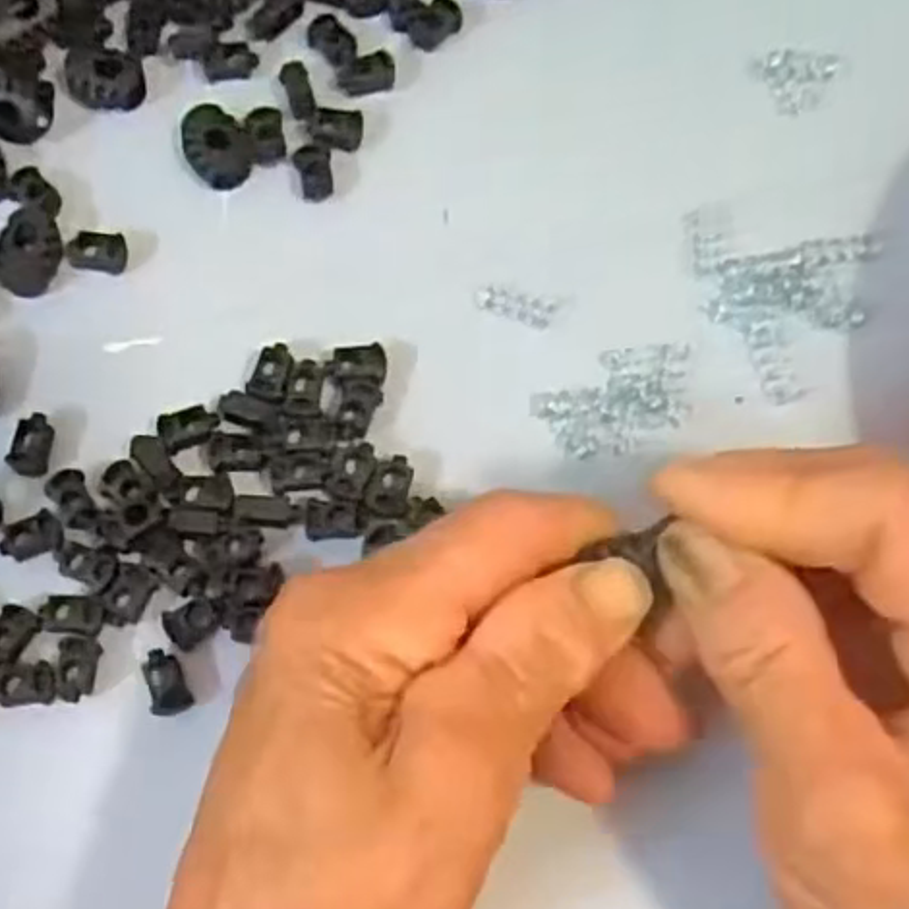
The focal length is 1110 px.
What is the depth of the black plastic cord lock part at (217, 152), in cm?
29.8
